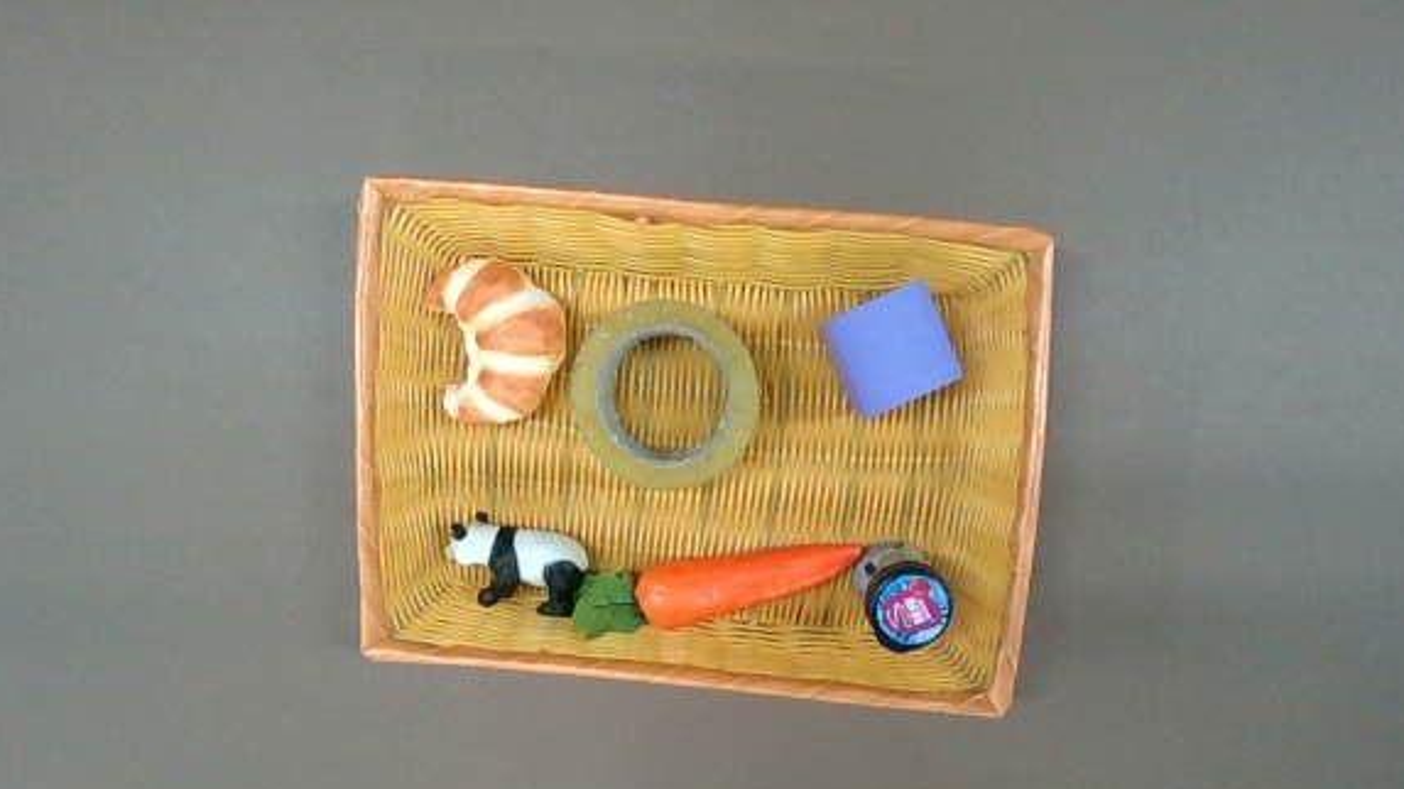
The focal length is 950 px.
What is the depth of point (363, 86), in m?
0.595
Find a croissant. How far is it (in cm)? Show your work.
Location: (515, 334)
Edge pixels: (484, 258), (514, 419)
Span in the image = √((514 − 484)² + (419 − 258)²) = 164 px
True span ≈ 9.7 cm
Depth = focal length × true span / span in the image = 950 × 9.7 / 164 = 56.2 cm
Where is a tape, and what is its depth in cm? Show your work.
Location: (626, 456)
Edge pixels: (665, 300), (665, 488)
Span in the image = 488 − 300 = 188 px
True span ≈ 11.3 cm
Depth = focal length × true span / span in the image = 950 × 11.3 / 188 = 57.1 cm
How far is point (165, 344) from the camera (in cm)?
62.1
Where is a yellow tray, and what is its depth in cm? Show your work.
Location: (942, 471)
Edge pixels: (358, 420), (1040, 472)
Span in the image = √((1040 − 358)² + (472 − 420)²) = 684 px
True span ≈ 40.2 cm
Depth = focal length × true span / span in the image = 950 × 40.2 / 684 = 55.8 cm
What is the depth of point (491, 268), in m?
0.566
